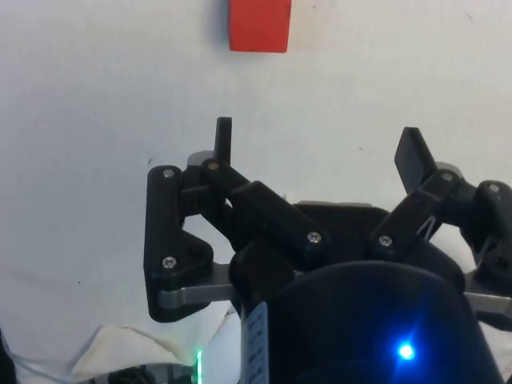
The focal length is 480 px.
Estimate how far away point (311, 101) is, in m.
0.494
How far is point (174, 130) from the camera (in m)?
0.502
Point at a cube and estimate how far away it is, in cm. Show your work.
Location: (259, 24)
Endpoints: (226, 26), (289, 26)
Apparent size = 289 - 226 = 63 px
Physical size ≈ 5.0 cm
Depth = focal length · physical size / apparent size = 480 · 5.0 / 63 = 38.1 cm
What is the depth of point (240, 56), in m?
0.460
